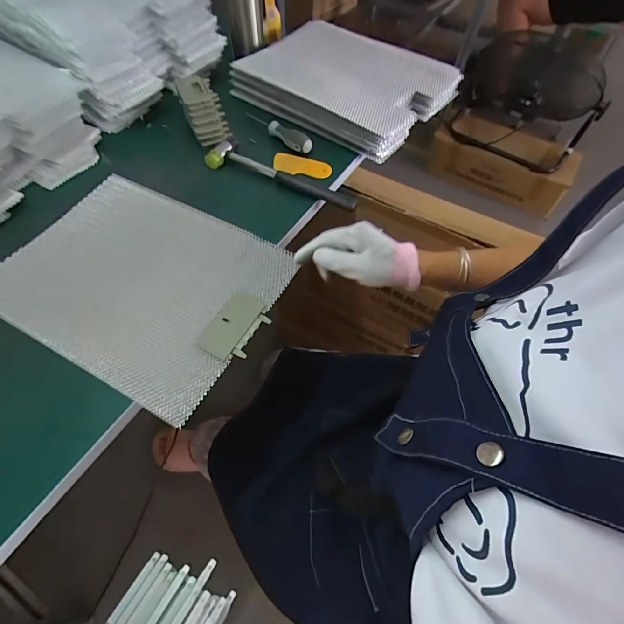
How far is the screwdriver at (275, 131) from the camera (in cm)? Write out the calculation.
Opposite edges: (246, 114), (312, 148)
Actual span parallel to the image plane ~ 12.4 cm
Span in the image = sqrt((312 - 246)**2 + (148 - 114)**2) = 74 px
Focal length ~ 370 px
Depth = focal length * actual span / span in the image = 370 * 12.4 / 74 = 62.0 cm
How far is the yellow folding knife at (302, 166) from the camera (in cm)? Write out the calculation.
Opposite edges: (273, 160), (332, 173)
Actual span parallel to the image plane ~ 9.7 cm
Span in the image = sqrt((332 - 273)**2 + (173 - 160)**2) = 60 px
Depth = focal length * actual span / span in the image = 370 * 9.7 / 60 = 59.8 cm
